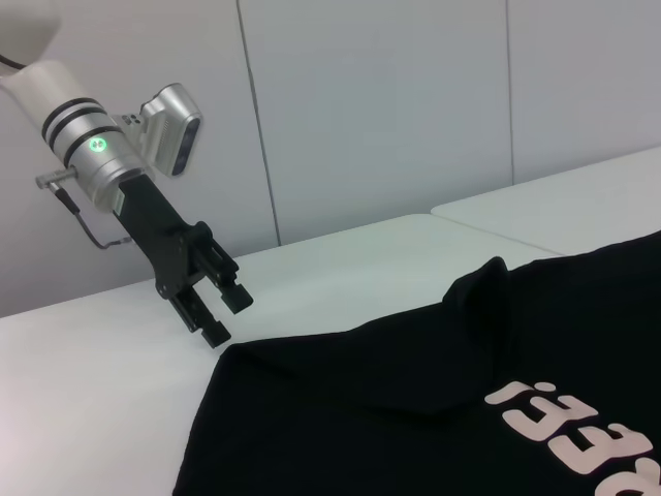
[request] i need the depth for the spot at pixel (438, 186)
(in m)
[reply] about 0.981 m
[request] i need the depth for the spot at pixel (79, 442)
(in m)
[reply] about 0.448 m
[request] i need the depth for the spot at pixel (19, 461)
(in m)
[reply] about 0.435 m
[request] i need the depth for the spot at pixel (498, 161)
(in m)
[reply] about 1.003 m
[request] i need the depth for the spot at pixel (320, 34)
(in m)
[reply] about 0.860 m
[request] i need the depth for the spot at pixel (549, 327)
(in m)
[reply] about 0.512 m
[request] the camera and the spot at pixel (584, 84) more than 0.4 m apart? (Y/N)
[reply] Y
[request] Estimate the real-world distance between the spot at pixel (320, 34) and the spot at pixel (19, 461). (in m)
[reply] about 0.643 m
